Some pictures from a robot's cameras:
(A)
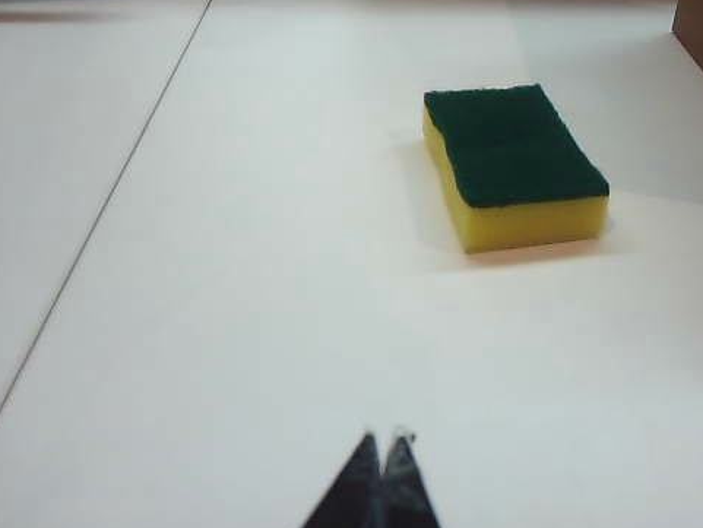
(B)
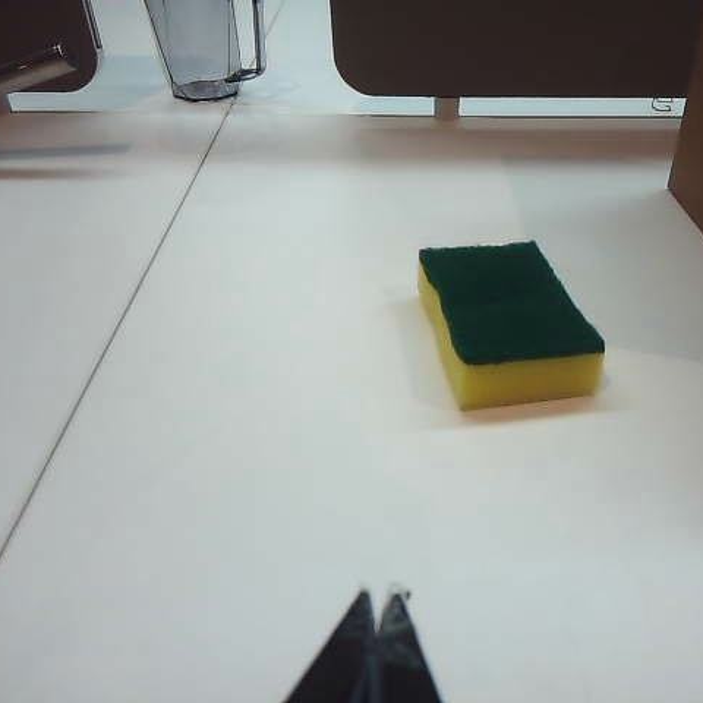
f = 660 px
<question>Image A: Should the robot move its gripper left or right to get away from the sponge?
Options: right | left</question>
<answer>left</answer>
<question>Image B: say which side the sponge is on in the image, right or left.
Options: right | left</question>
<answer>right</answer>
